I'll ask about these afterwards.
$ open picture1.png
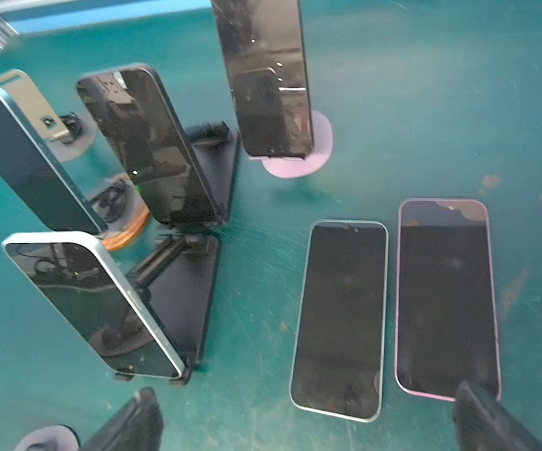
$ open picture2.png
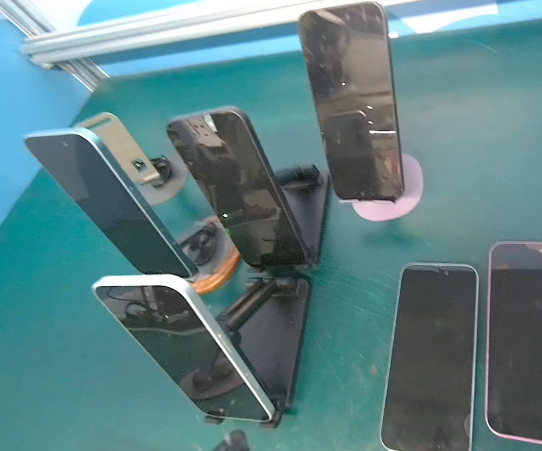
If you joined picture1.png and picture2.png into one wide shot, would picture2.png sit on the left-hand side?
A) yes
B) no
A
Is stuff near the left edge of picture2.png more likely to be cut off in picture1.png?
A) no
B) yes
B
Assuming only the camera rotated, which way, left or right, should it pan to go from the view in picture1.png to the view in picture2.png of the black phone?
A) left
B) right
A
